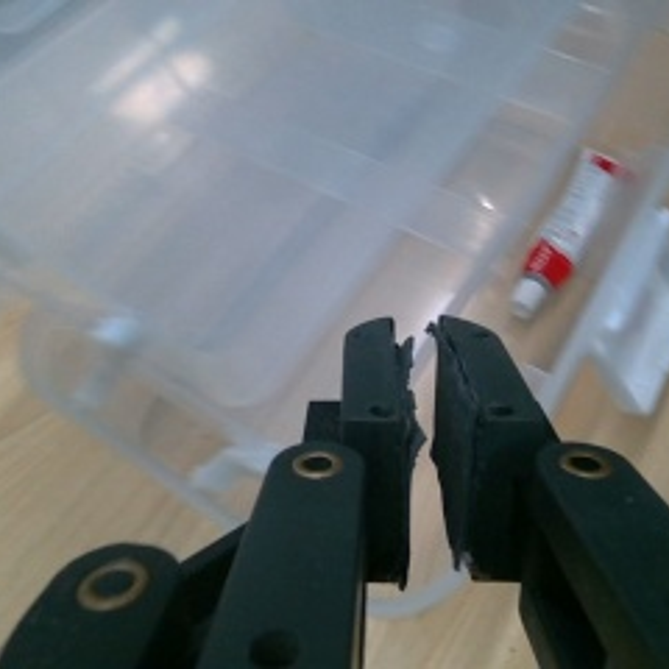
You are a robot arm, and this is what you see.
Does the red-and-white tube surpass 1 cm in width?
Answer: yes
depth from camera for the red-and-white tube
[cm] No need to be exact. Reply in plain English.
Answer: Relative to the camera, the red-and-white tube sits at a depth of 34 cm.
